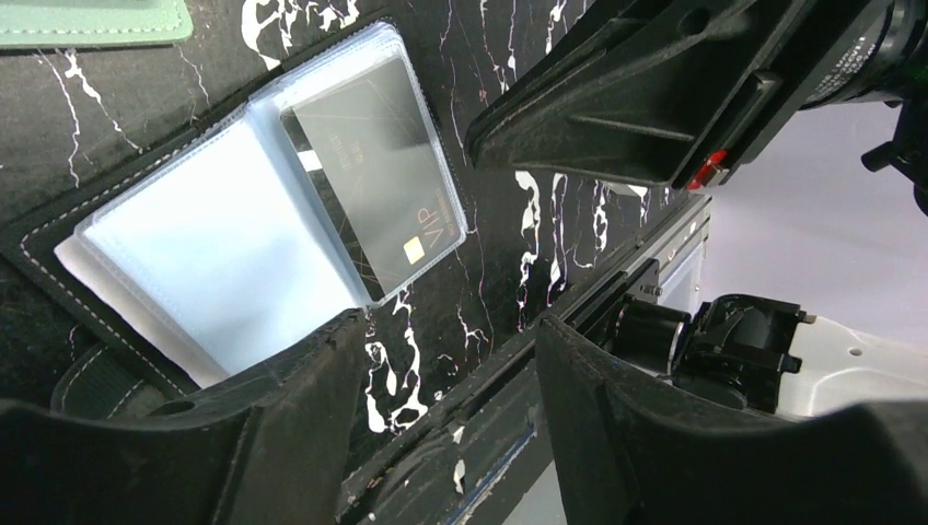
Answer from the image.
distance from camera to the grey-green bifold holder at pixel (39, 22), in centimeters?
roughly 11.5 centimeters
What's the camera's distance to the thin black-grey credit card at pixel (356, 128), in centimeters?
roughly 17.4 centimeters
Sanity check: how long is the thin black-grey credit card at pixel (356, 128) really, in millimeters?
roughly 83 millimeters
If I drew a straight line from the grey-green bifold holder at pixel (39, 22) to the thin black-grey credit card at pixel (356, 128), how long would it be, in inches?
roughly 3.5 inches
